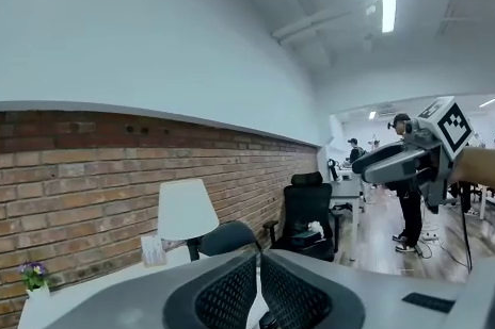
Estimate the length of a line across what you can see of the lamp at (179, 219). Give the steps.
Actual span: about 19.4 cm
Edges: (158, 219), (218, 219)
Span in the image = 218 - 158 = 60 px
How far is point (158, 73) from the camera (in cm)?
60.7
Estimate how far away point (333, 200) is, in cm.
154.3
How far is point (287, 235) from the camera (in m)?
1.452
